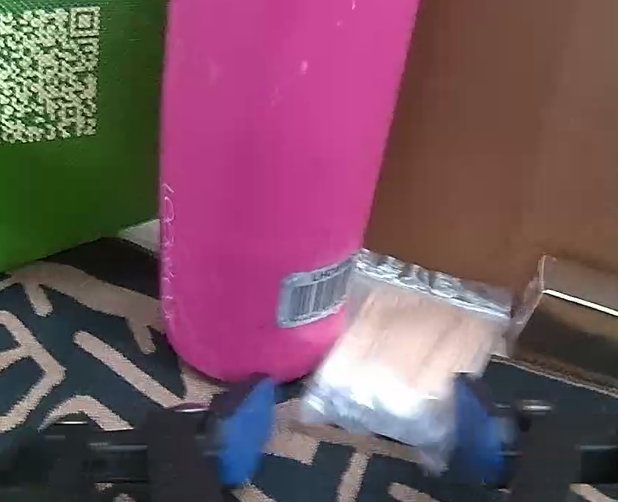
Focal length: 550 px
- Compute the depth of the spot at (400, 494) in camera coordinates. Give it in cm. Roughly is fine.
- 14 cm.
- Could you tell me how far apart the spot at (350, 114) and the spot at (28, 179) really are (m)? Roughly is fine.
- 0.12 m.
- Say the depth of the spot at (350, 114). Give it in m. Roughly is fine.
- 0.12 m.
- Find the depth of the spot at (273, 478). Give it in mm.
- 138 mm.
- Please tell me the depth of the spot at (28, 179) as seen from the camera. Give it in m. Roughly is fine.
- 0.17 m.
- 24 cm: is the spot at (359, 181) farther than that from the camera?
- No.
